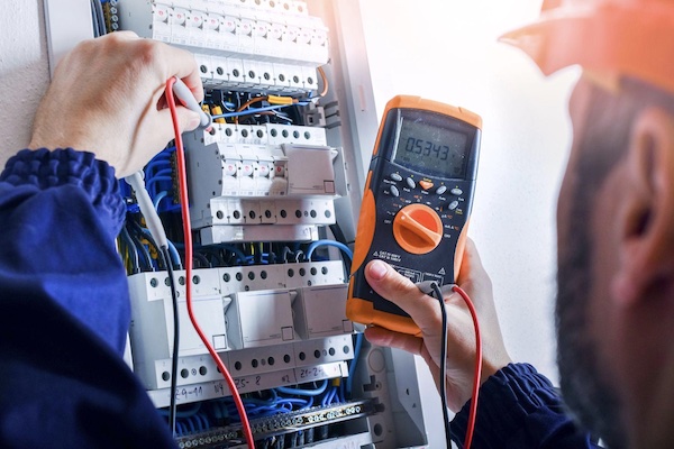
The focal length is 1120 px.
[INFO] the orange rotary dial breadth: 4.1 cm
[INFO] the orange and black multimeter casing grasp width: 8.5 cm
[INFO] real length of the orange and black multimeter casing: 18.4 cm
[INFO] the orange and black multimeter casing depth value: 89.7 cm
